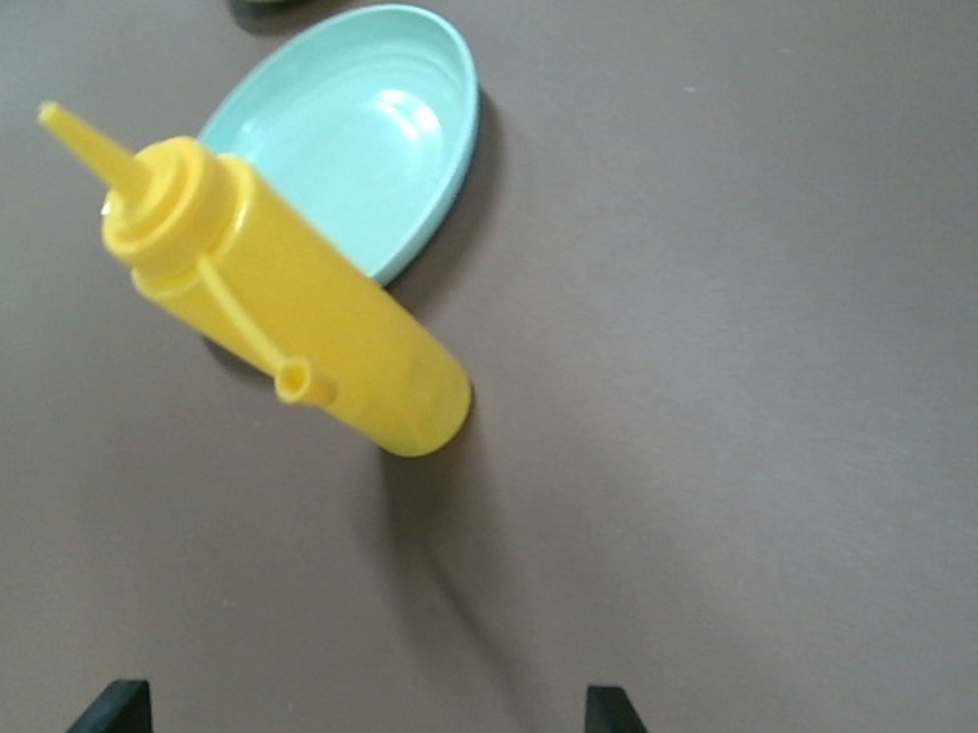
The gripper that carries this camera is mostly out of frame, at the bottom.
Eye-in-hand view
(1) Check the distance from my fingertips to the mint green plate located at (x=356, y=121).
Solution: ~33 centimeters
(2) how far should the hand go to the side and up or down to be in front of the yellow squeeze bottle
Solution: 4 centimeters left, then 10 centimeters up
(3) How far in front of the tool tip does the yellow squeeze bottle sit along the approach axis, ignoring sideways offset?
Solution: ~4 centimeters
